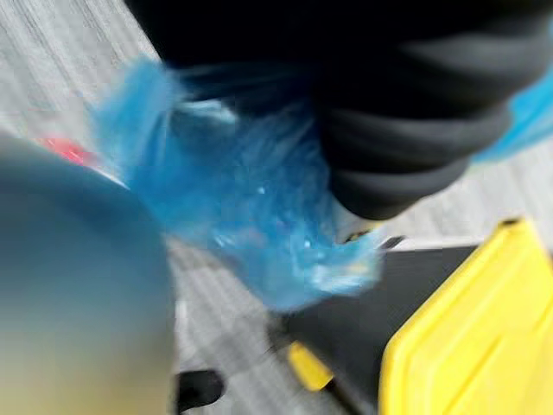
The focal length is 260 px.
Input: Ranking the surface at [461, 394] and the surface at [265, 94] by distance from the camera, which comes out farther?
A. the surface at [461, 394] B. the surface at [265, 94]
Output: A
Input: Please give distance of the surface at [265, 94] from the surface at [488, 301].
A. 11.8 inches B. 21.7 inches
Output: A
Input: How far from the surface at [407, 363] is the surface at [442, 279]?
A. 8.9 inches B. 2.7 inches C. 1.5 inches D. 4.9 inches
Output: D
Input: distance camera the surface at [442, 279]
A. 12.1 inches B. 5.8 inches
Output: A
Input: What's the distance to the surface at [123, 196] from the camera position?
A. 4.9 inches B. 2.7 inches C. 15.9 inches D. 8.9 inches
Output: A
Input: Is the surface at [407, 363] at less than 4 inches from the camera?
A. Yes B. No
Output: B
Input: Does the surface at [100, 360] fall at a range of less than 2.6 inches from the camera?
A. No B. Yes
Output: A
